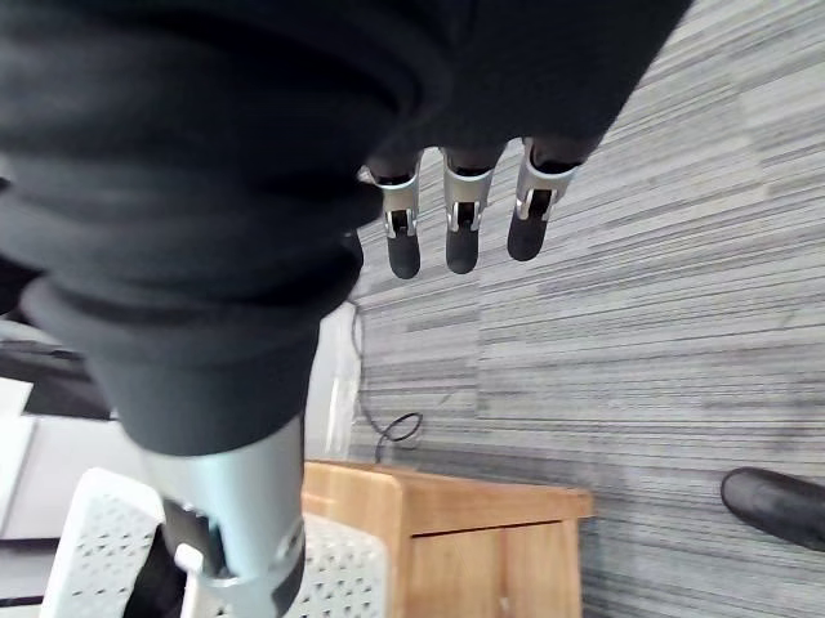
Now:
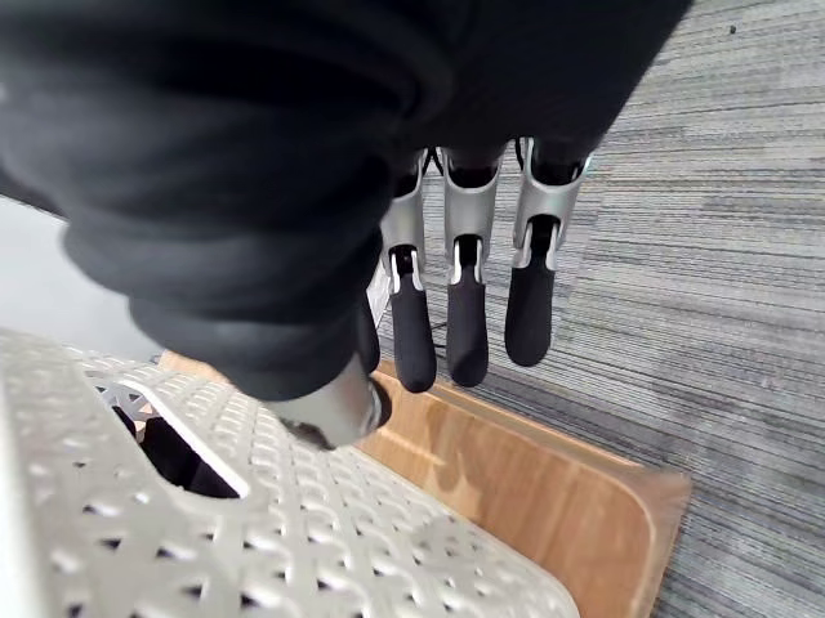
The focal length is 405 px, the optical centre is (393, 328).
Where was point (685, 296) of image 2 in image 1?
[547, 356]
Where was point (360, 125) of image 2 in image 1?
on the gripper
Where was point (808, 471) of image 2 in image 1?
[657, 461]
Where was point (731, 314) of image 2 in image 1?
[577, 361]
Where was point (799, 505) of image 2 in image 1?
[662, 488]
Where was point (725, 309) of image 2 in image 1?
[573, 358]
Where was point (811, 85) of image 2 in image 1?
[579, 197]
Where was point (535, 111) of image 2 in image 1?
on the gripper
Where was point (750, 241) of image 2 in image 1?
[574, 308]
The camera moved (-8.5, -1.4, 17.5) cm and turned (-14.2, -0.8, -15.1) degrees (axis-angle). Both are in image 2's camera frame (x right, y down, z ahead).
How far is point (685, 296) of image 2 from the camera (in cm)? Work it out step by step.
Same point in image 1: (547, 356)
Lens distortion: small
Corrected for the turn = (547, 356) rotated by (14.2, 0.8, 15.1) degrees = (554, 296)
Parallax in x = 554 - 685 = -131 px
Pixels from centre = 554 - 393 = 161 px
Depth = (focal length * move right - pixels from centre * move ahead) / parallax = (405 * (-8.5) - 161 * 17.5) / (-131) = (-3442.5 - 2817.5) / (-131) = -6260 / (-131) = 47.8 cm
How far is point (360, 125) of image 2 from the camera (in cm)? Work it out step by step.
Same point in image 1: it moves with the camera, so can't triangulate
Estimated depth ≈ 5.1 cm
